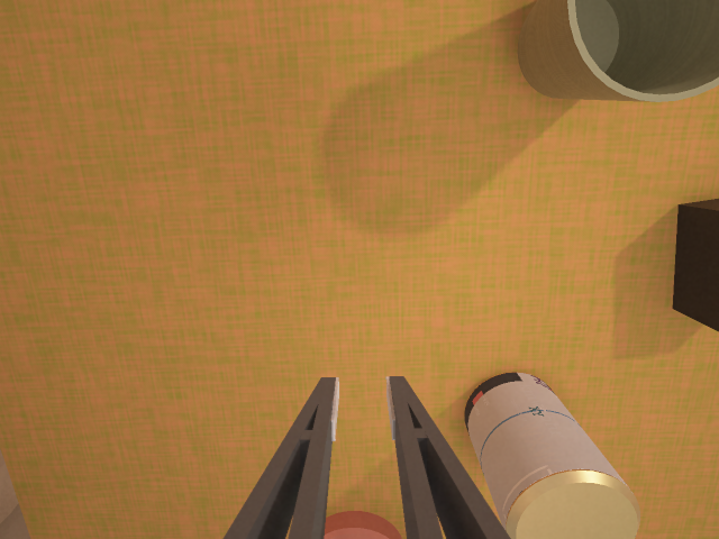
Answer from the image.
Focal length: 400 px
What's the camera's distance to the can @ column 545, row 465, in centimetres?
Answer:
22.2 cm
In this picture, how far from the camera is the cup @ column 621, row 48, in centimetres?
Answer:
24.5 cm
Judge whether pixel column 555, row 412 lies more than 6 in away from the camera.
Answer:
Yep
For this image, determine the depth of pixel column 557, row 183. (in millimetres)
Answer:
276 mm
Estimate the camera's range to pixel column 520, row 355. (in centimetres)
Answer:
31.2 cm
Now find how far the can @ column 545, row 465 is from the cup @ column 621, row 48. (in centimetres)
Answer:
25.3 cm
